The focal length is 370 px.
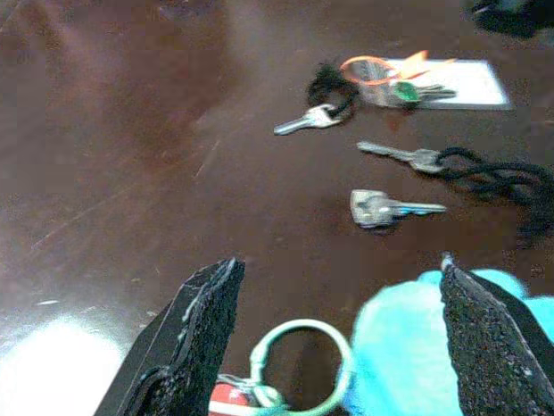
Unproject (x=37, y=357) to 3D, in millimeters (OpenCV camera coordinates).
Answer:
(-100, 62, 151)

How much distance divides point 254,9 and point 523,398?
35.4 centimetres

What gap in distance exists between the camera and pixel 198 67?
27.8cm

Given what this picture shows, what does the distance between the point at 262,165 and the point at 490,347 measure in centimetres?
15.9

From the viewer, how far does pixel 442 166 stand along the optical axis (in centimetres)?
22.1

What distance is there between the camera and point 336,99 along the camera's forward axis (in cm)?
25.9

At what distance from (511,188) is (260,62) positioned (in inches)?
7.65

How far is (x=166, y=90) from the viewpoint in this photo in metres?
0.260

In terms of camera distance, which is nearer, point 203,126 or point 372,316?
point 372,316

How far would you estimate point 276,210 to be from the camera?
7.86 inches

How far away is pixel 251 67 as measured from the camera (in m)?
0.278

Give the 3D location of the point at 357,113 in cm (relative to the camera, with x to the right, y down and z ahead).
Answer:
(5.5, -6.5, 25.1)

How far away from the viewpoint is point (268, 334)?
15.5 centimetres

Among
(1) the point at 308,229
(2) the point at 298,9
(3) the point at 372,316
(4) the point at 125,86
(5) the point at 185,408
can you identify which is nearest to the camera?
(5) the point at 185,408

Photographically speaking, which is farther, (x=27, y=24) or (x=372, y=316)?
(x=27, y=24)

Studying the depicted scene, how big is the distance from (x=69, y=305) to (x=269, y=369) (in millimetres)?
95

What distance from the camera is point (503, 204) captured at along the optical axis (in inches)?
8.17
